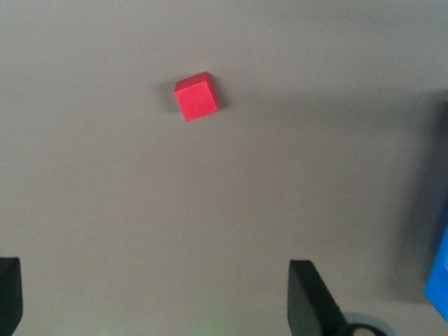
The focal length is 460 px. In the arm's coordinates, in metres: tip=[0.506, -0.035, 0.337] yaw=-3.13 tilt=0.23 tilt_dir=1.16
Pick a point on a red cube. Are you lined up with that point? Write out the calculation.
Red cube: at (194, 94)
Going straight down, the gripper lands at: (201, 92)
Offset right in the picture ≈ -0.007 m
Offset up in the picture ≈ -0.002 m
Picture right, in the arm's axes = (cos(yaw), sin(yaw)) = (cos(-3.13), sin(-3.13)) = (-1.000, -0.012)
Picture up, in the arm's axes = (-sin(yaw), cos(yaw)) = (0.012, -1.000)
Move = offset right · picture right + offset up · picture up = -0.007 · (-1.000, -0.012) + (-0.002) · (0.012, -1.000) = (0.007, 0.002) m
Target = tip + move = (0.506, -0.035) + (0.007, 0.002) = (0.513, -0.033) m
Length of the move = √(0.007² + 0.002²) = 0.007 m
Lined up (within 0.02 m)? 0.007 < 0.02, so yes
